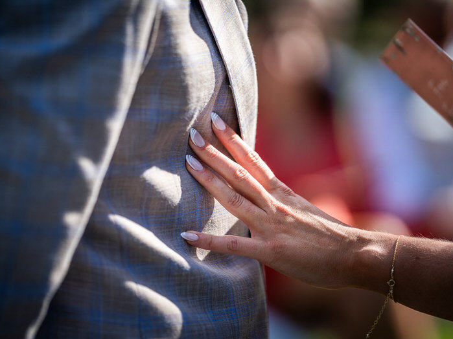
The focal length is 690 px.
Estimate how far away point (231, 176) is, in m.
0.53
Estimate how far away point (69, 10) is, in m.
0.43
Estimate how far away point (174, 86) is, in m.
0.47
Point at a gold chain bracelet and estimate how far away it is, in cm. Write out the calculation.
Pixel: (390, 293)
Opposite edges: (367, 338), (402, 235)
Span in pixels = √((402 - 367)² + (338 - 235)²) = 109 px
Actual span ≈ 8.7 cm
Depth = focal length · actual span / span in pixels = 690 · 8.7 / 109 = 55.1 cm
